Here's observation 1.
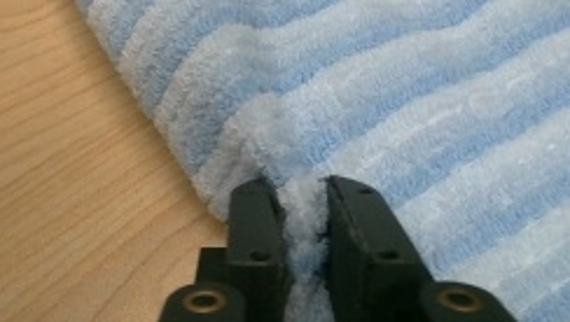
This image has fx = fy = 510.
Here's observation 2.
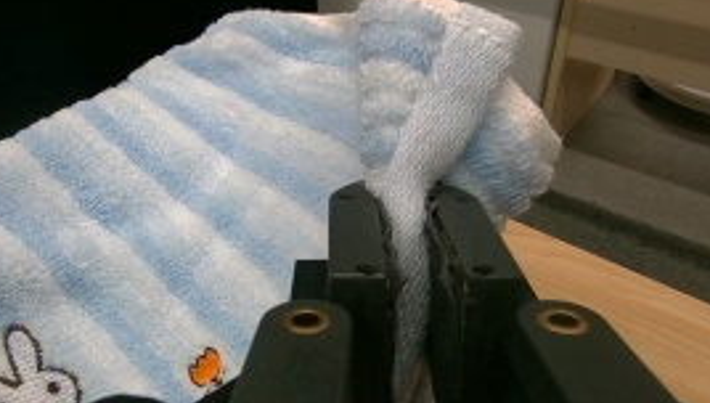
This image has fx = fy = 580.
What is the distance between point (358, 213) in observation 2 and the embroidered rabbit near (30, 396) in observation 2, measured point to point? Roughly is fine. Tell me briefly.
Approximately 8 cm.
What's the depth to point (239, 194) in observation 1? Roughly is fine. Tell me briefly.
Maybe 9 cm.
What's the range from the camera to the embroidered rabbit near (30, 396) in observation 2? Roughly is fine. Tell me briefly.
12 cm from the camera.
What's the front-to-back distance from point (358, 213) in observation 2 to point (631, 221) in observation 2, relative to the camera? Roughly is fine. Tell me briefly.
125 cm farther.
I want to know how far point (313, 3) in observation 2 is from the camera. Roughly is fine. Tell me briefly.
Around 142 cm.
